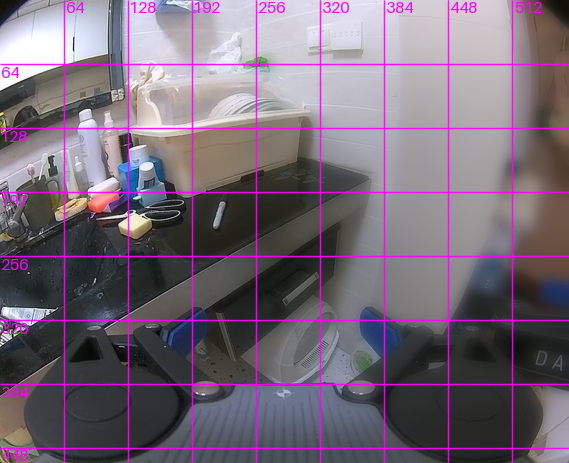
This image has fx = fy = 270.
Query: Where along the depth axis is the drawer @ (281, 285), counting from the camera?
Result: 650 millimeters
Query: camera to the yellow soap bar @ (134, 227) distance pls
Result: 396 millimeters
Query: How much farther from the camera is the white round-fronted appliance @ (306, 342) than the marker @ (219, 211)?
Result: 386 millimeters
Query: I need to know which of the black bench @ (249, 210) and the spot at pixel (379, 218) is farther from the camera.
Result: The spot at pixel (379, 218)
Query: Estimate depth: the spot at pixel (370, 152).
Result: 632 millimeters
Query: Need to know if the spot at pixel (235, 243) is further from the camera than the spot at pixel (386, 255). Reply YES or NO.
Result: NO
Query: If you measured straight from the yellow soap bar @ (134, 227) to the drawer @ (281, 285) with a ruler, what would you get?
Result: 375 millimeters
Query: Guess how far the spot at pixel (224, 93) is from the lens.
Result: 579 millimeters
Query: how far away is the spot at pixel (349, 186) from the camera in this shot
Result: 599 millimeters
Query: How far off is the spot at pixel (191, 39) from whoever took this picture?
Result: 608 millimeters
